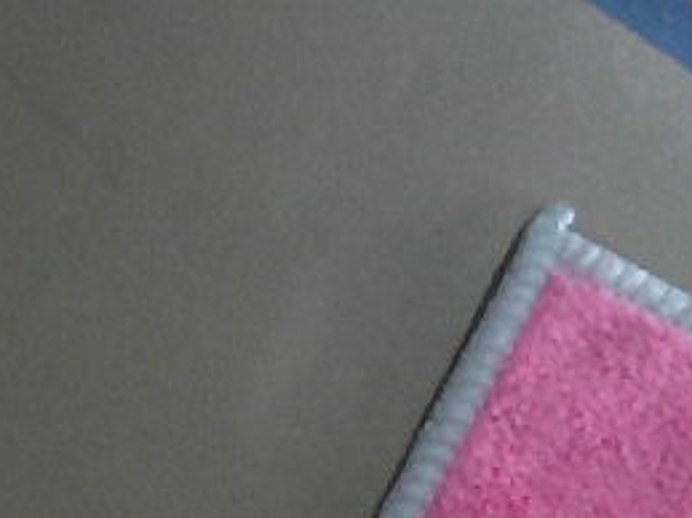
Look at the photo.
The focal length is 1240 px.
- lens-to-spot at 145,407 distance: 186 mm
- lens-to-spot at 495,36 distance: 200 mm
- lens-to-spot at 180,359 distance: 187 mm
- lens-to-spot at 81,4 distance: 187 mm
